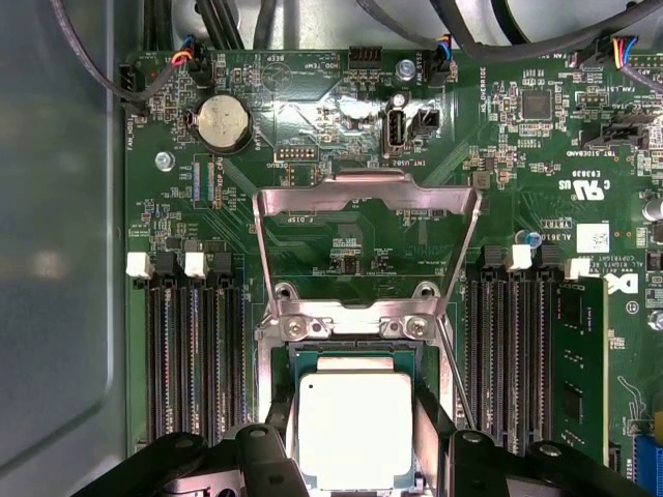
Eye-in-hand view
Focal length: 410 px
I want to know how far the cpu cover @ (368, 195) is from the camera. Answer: 15.5 cm.
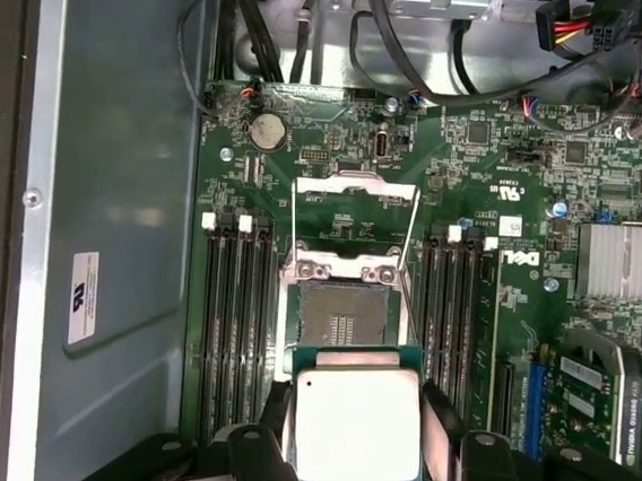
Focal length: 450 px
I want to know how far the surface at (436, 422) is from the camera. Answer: 12.5 cm.
